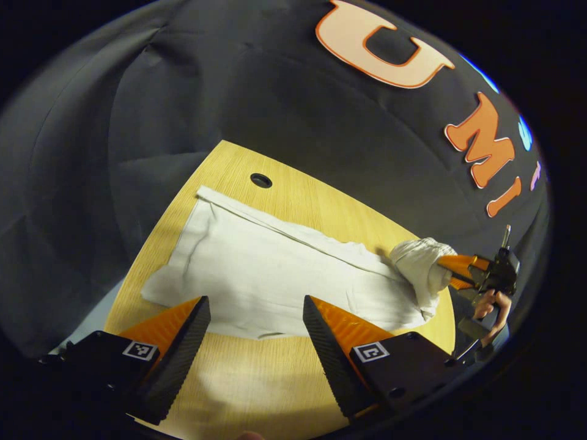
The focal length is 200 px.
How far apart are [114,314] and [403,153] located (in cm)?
74.6

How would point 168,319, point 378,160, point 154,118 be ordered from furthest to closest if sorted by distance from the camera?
point 378,160 → point 154,118 → point 168,319

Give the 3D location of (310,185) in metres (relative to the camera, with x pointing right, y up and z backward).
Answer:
(0.054, 0.117, -0.577)

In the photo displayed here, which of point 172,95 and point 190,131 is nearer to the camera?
point 172,95

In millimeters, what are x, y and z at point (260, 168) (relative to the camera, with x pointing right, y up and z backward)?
(-85, 159, -507)

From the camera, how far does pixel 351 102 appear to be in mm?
395

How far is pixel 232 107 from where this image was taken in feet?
1.327

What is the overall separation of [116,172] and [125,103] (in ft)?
0.680

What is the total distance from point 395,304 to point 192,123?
2.394 feet

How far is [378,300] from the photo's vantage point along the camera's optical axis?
1.259 feet

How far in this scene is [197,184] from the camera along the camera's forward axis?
0.346 meters

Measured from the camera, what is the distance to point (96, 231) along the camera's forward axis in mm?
348

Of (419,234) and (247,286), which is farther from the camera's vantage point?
(419,234)

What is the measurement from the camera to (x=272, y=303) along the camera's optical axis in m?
0.256

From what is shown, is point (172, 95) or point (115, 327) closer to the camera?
point (115, 327)

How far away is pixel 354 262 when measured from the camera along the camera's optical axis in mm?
424

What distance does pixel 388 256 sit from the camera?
526mm

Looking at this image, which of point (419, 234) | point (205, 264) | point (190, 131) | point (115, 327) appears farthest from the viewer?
point (419, 234)

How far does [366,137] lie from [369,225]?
0.989 feet

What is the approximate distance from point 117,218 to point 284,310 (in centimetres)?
56.7

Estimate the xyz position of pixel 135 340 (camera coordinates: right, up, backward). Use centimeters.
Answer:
(-7.7, -7.2, -5.6)

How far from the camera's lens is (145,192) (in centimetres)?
43.3

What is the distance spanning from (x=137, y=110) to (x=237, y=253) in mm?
425
